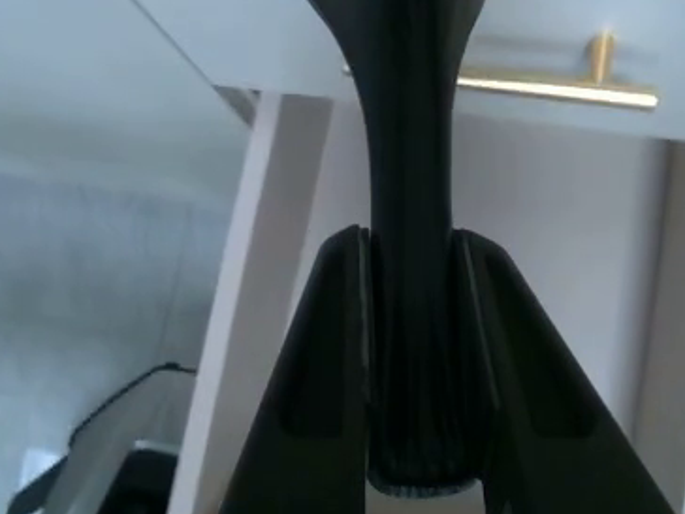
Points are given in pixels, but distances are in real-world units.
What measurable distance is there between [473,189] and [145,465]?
510 mm

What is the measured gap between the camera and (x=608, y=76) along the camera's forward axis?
0.947ft

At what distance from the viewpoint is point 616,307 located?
54.9 cm

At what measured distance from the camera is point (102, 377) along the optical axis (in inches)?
41.70

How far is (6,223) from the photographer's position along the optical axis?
1120mm

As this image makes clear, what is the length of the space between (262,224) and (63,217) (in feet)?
2.484

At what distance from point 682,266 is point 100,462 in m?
0.668

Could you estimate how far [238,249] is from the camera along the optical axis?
0.465m

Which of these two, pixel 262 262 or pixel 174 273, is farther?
pixel 174 273

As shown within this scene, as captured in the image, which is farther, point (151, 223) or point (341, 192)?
point (151, 223)

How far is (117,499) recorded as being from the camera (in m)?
0.729

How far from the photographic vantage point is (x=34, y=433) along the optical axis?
3.515ft

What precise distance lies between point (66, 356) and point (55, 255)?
18.0cm

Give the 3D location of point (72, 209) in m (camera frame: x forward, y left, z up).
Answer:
(1.101, 0.474, 0.082)

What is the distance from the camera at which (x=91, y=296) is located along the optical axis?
1.079m

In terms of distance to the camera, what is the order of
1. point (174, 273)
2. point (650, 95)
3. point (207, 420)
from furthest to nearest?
point (174, 273) → point (207, 420) → point (650, 95)

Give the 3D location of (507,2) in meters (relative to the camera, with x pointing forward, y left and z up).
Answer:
(0.253, -0.069, 0.106)

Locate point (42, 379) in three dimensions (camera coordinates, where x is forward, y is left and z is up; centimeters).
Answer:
(107.8, 51.8, -21.2)

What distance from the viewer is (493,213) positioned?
575 millimetres

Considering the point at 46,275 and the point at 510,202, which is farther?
the point at 46,275

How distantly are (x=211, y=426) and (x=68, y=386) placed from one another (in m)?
0.719

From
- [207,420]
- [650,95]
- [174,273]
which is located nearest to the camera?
[650,95]

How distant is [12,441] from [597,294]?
100.1cm
